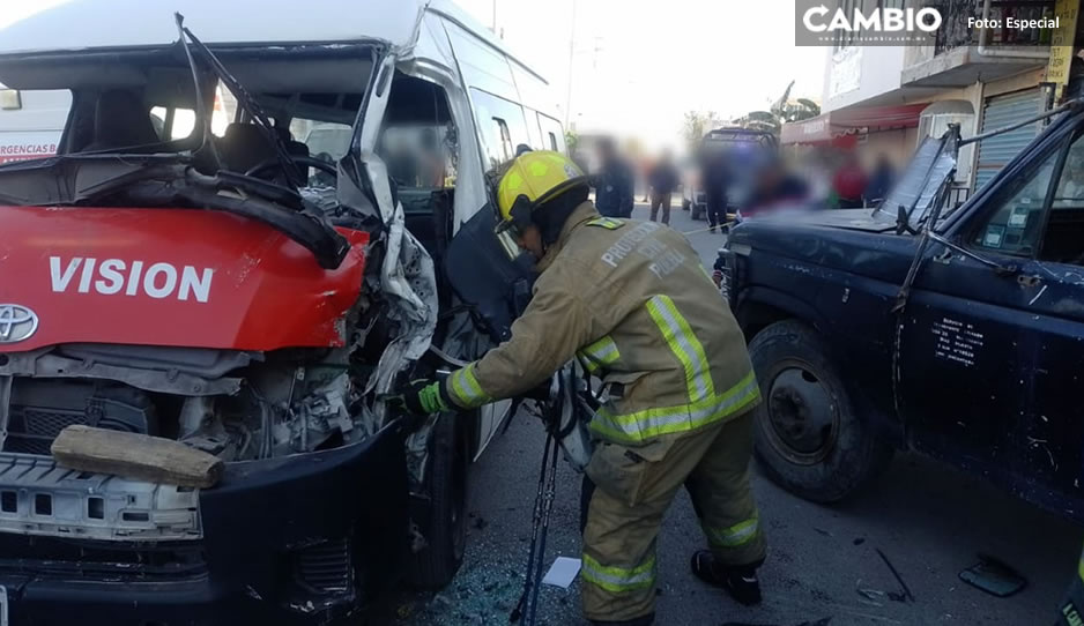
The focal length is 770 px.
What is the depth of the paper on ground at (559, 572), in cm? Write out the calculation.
Opposite edges: (542, 583), (580, 560)
Real size ~ 19.4 cm
Size in pixels = sqrt((580 - 542)**2 + (583 - 560)**2) = 44 px
Depth = focal length * real size / size in pixels = 770 * 19.4 / 44 = 339.5 cm
